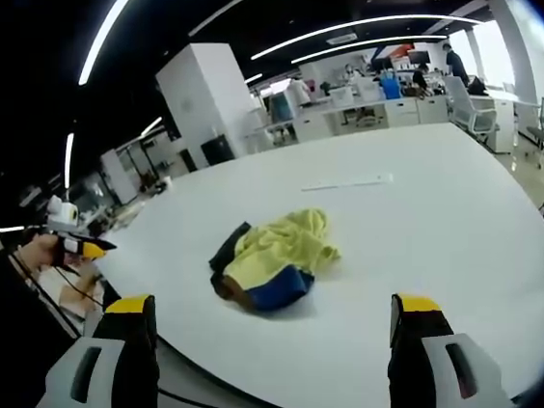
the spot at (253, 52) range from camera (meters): 4.188
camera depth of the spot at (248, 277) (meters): 0.374
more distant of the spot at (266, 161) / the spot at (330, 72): spot at (330, 72)
